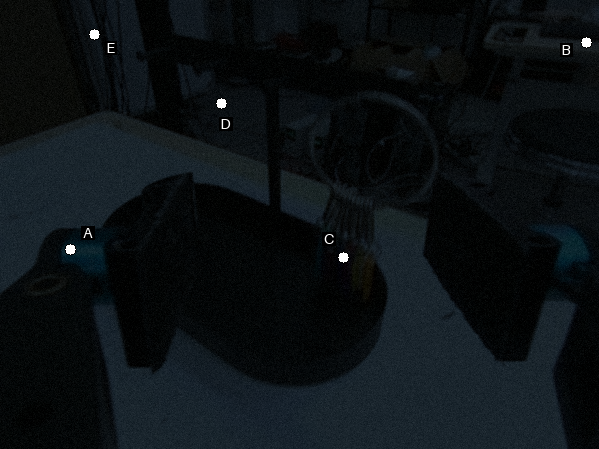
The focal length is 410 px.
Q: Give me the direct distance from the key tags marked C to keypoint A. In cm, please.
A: Approximately 26 cm.
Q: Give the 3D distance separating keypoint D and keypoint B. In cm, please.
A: Approximately 189 cm.
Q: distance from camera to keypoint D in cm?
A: Approximately 252 cm.
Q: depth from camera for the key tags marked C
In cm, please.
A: Approximately 33 cm.
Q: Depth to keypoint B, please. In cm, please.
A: Approximately 116 cm.
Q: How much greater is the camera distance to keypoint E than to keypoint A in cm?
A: Approximately 176 cm.
